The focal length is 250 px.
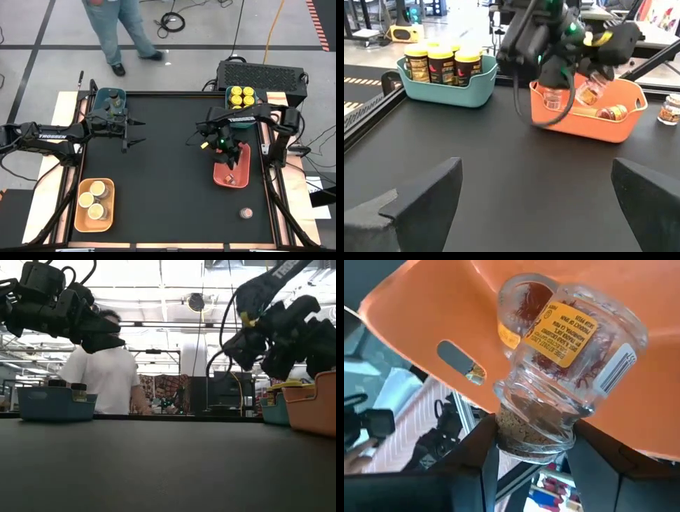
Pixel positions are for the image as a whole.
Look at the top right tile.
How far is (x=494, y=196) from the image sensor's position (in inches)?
12.94

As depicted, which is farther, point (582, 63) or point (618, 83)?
point (618, 83)

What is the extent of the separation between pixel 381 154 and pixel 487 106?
23.8 centimetres

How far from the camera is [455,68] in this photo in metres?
0.519

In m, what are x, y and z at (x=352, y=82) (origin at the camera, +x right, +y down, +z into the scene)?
(-1.682, -0.460, 2.596)

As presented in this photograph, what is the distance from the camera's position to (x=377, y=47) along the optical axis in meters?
3.668

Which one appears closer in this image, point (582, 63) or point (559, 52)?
point (559, 52)

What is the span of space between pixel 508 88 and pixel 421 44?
0.231 meters

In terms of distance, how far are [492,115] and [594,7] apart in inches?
32.23

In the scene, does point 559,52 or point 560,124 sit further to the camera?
point 560,124

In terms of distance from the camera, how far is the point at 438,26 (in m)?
4.069

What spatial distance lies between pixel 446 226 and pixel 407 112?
462 mm

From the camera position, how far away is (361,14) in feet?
12.756

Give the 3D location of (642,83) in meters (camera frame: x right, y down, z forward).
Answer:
(0.355, -0.115, 0.664)

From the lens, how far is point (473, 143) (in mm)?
427

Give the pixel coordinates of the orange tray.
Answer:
(588, 115)

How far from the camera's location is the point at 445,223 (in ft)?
0.281

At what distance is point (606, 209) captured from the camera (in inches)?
12.57
